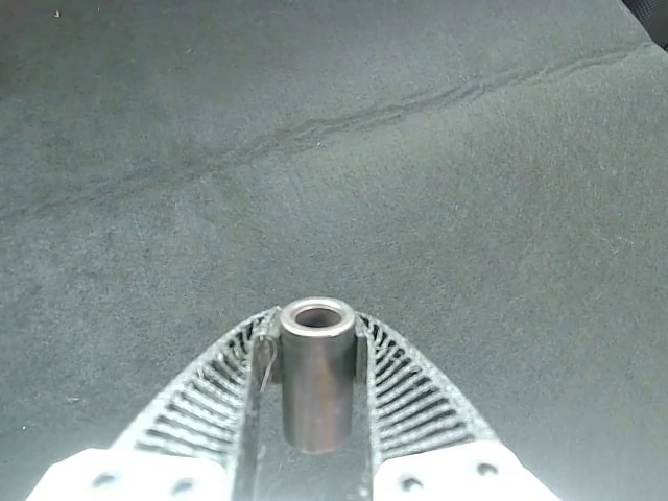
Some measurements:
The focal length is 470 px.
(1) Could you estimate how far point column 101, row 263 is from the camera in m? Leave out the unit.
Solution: 0.245
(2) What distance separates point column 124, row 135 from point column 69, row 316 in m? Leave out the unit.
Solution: 0.108
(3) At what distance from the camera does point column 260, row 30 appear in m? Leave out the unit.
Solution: 0.323
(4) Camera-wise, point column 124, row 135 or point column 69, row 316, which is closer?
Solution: point column 69, row 316
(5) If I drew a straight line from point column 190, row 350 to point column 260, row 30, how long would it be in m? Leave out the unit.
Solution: 0.219
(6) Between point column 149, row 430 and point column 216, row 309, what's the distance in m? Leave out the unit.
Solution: 0.168
